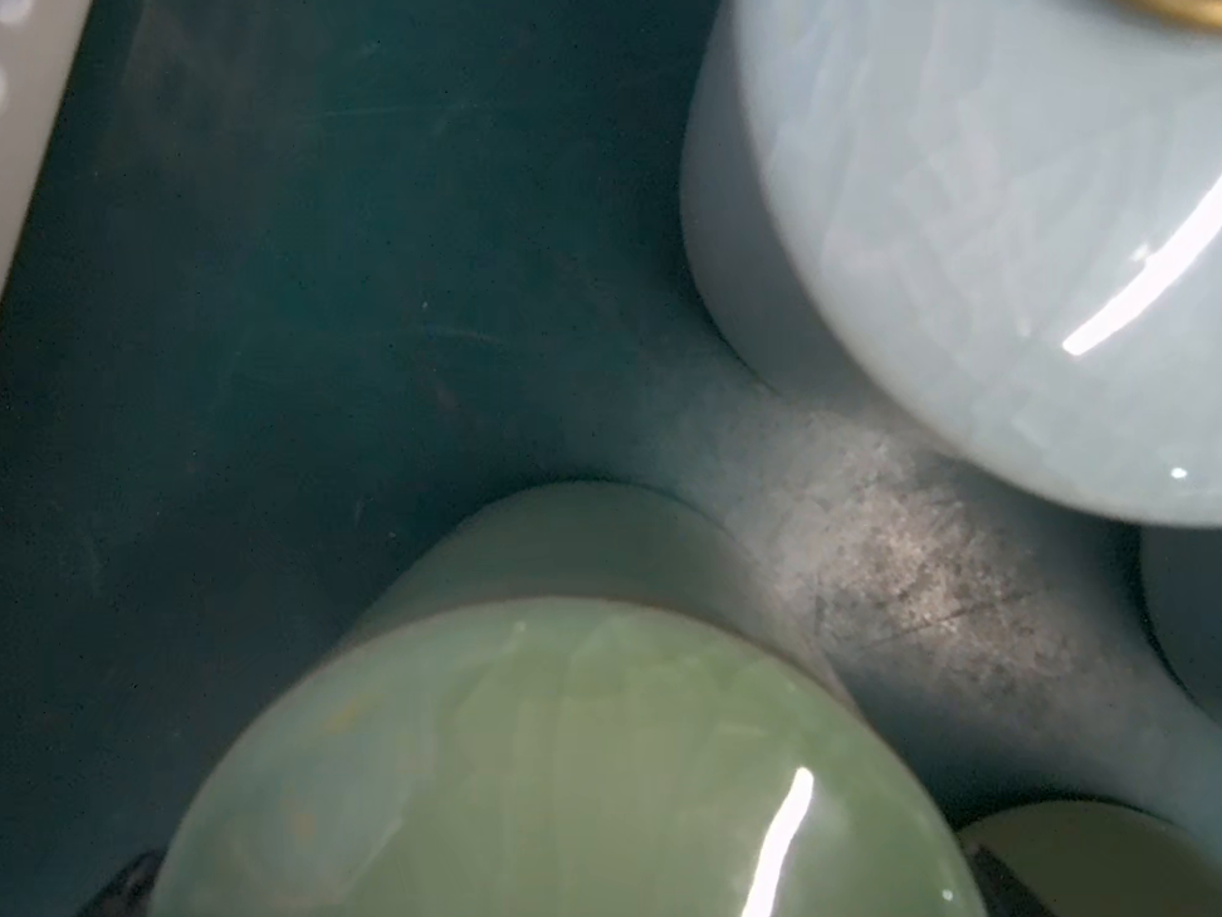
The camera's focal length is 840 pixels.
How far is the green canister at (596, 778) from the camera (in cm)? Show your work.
Physical size ≈ 6.0 cm
Edges: (206, 778), (915, 778)
Apparent size = 915 − 206 = 709 px
Distance = focal length × physical size ÷ apparent size = 840 × 6.0 ÷ 709 = 7.1 cm
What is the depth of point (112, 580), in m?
0.162
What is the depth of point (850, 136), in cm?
6.6
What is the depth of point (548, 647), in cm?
6.8
